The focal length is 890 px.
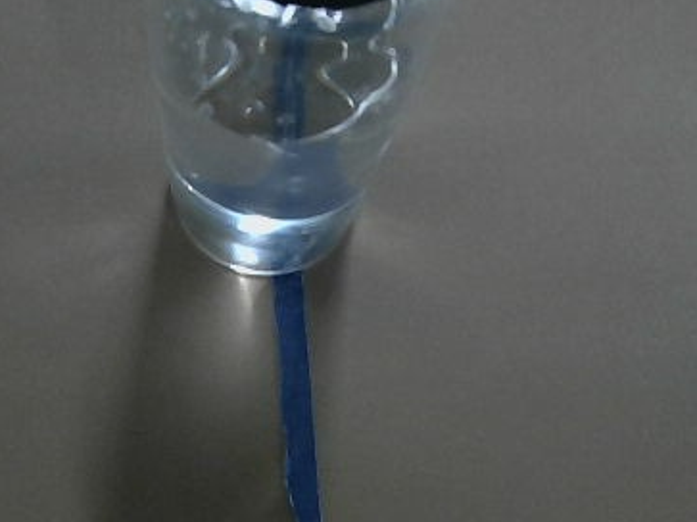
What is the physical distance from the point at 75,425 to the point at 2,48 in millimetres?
125

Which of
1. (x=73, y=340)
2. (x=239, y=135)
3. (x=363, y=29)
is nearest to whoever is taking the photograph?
(x=363, y=29)

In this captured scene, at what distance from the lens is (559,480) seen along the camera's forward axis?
27.9cm

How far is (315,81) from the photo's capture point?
0.172 m

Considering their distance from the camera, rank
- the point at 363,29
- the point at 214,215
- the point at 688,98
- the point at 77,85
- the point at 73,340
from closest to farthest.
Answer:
the point at 363,29 < the point at 214,215 < the point at 73,340 < the point at 77,85 < the point at 688,98

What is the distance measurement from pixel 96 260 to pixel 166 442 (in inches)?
2.39

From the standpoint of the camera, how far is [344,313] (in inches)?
11.08

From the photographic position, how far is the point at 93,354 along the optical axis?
26.5 cm

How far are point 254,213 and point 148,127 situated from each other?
0.250ft

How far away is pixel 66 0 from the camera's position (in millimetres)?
294

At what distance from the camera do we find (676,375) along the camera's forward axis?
0.967 feet

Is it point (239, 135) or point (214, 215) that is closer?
point (239, 135)

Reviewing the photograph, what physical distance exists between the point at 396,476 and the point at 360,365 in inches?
1.41

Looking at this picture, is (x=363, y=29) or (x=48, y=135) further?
(x=48, y=135)

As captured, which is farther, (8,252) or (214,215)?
(8,252)

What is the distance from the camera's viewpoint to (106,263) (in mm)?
273

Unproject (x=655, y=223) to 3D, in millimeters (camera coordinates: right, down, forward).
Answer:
(103, -12, 308)

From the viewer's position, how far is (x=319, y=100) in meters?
0.179

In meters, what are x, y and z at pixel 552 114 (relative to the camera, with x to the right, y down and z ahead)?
(0.069, -0.050, 0.312)

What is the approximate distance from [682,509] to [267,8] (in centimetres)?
21.5

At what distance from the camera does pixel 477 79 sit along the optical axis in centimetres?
31.1

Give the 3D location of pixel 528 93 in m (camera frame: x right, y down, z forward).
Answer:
(0.062, -0.057, 0.313)

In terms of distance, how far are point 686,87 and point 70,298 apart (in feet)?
0.733
